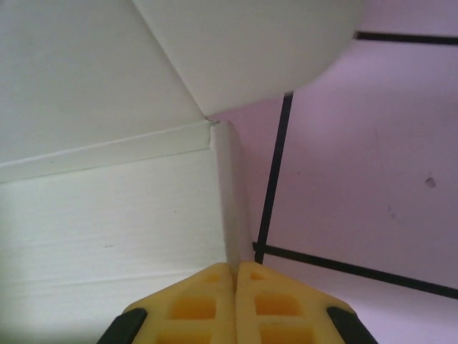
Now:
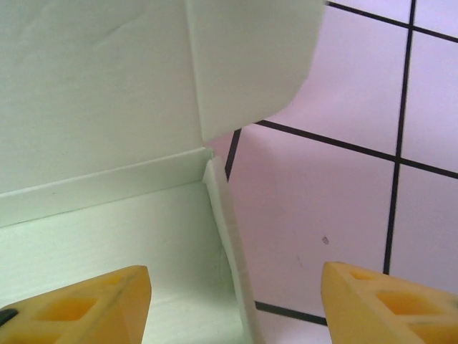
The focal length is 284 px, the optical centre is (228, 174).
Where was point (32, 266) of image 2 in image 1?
[100, 224]
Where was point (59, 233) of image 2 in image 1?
[118, 192]
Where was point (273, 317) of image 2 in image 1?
[357, 280]
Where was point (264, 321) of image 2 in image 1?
[345, 284]
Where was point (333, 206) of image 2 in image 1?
[442, 134]
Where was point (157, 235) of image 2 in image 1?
[211, 188]
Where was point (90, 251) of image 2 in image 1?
[148, 209]
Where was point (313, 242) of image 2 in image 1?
[412, 186]
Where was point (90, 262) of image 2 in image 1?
[149, 220]
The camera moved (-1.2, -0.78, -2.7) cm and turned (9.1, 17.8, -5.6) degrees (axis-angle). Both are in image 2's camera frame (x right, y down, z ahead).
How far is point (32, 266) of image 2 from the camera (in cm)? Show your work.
Match in image 1: (100, 224)
Lens distortion: small
Corrected for the turn = (100, 224) rotated by (-9.1, -17.8, 5.6) degrees = (-47, 269)
Shift in x = -47 − 32 = -79 px
Pixels from centre = -47 − 228 = -275 px
Depth = (focal length × move right − pixels from centre × move ahead) ÷ shift = (284 × (-1.2) − (-275) × (-2.7)) ÷ (-79) = (-340.8 − 742.5) ÷ (-79) = -1083.3 ÷ (-79) = 13.7 cm
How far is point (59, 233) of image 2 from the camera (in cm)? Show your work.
Match in image 1: (118, 192)
Lens distortion: small
Corrected for the turn = (118, 192) rotated by (-9.1, -17.8, 5.6) degrees = (-10, 228)
Shift in x = -10 − 59 = -69 px
Pixels from centre = -10 − 228 = -238 px
Depth = (focal length × move right − pixels from centre × move ahead) ÷ shift = (284 × (-1.2) − (-238) × (-2.7)) ÷ (-69) = (-340.8 − 642.6) ÷ (-69) = -983.4 ÷ (-69) = 14.3 cm
